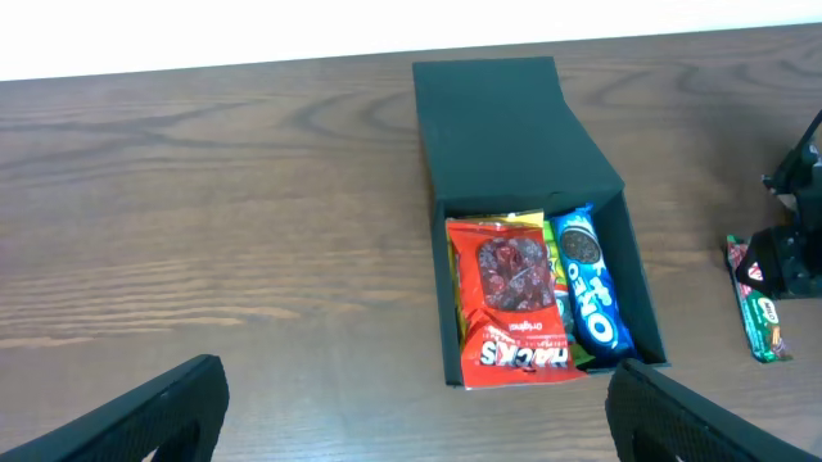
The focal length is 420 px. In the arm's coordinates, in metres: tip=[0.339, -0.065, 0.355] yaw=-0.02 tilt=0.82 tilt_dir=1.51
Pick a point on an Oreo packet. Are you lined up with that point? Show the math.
Oreo packet: at (604, 335)
Where the gripper would land if lowered straight down: (394, 387)
Offset right in the picture: about 0.211 m
Offset up in the picture: about 0.051 m
Picture right, in the arm's axes = (cos(yaw), sin(yaw)) = (cos(-0.02), sin(-0.02)) = (1.000, -0.020)
Picture up, in the arm's axes = (-sin(yaw), cos(yaw)) = (0.020, 1.000)
Move = offset right * picture right + offset up * picture up = 0.211 * (1.000, -0.020) + 0.051 * (0.020, 1.000) = (0.212, 0.047) m
Target = tip + move = (0.339, -0.065) + (0.212, 0.047) = (0.551, -0.018) m
Length of the move = sqrt(0.212^2 + 0.047^2) = 0.217 m
Lined up (within 0.02 m)? 0.217 >= 0.02, so no
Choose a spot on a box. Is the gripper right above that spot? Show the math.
Box: at (515, 158)
Where the gripper would land if lowered straight down: (394, 387)
Offset right in the picture: about 0.127 m
Offset up in the picture: about 0.240 m
Picture right, in the arm's axes = (cos(yaw), sin(yaw)) = (cos(-0.02), sin(-0.02)) = (1.000, -0.020)
Picture up, in the arm's axes = (-sin(yaw), cos(yaw)) = (0.020, 1.000)
Move = offset right * picture right + offset up * picture up = 0.127 * (1.000, -0.020) + 0.240 * (0.020, 1.000) = (0.132, 0.237) m
Target = tip + move = (0.339, -0.065) + (0.132, 0.237) = (0.471, 0.172) m
Length of the move = sqrt(0.132^2 + 0.237^2) = 0.271 m
Lined up (within 0.02 m)? 0.271 >= 0.02, so no
